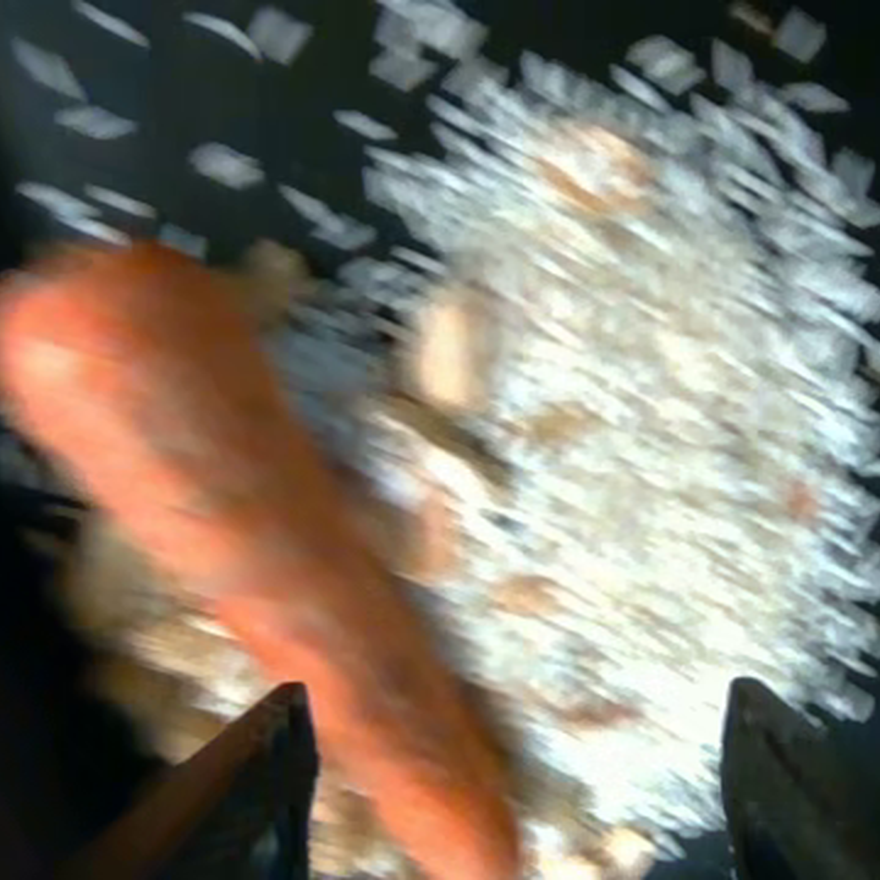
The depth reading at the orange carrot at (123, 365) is 94 mm.
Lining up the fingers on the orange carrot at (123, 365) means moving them 47 mm to the left and 39 mm up.
